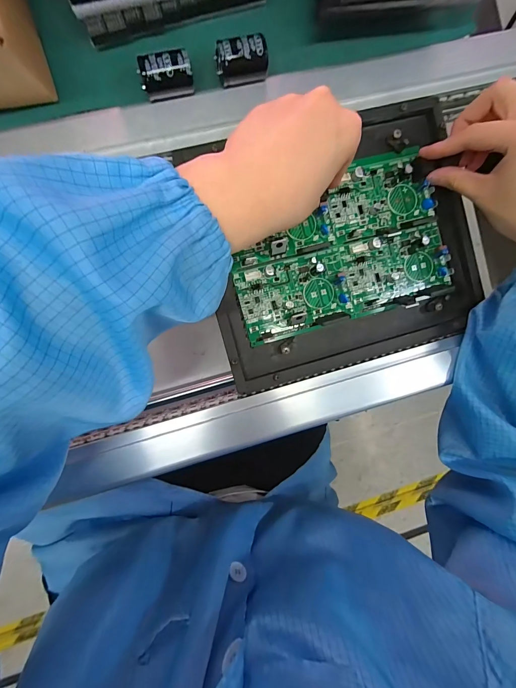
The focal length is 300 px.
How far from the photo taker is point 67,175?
0.401 feet

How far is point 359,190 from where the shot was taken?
297 millimetres

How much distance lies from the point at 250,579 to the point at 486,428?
10.86 inches

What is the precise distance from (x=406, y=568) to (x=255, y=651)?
0.14m

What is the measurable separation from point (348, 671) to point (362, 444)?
99.9 centimetres

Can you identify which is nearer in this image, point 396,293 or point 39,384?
point 39,384

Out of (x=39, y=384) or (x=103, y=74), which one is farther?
(x=103, y=74)

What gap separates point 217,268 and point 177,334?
227 mm

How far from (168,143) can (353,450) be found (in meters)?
1.09

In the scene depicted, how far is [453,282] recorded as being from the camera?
31.1cm

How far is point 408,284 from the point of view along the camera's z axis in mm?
305

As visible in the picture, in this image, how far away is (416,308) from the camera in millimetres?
306

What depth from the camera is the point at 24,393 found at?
13.0 cm

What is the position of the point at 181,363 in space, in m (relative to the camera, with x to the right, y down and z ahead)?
(-0.098, 0.025, 0.380)

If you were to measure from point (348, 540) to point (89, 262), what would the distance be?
343 millimetres

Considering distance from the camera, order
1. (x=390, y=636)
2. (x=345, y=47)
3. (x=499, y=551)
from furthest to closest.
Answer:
(x=345, y=47) > (x=499, y=551) > (x=390, y=636)

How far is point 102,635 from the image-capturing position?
7.76 inches

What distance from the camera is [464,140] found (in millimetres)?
250

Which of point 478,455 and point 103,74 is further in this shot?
point 478,455

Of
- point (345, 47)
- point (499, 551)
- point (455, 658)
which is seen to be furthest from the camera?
point (345, 47)

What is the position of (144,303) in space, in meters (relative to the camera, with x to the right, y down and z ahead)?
(-0.049, -0.017, 0.128)

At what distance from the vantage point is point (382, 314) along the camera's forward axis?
0.30 m

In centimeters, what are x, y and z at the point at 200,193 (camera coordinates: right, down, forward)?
(-2.9, -7.7, 15.2)
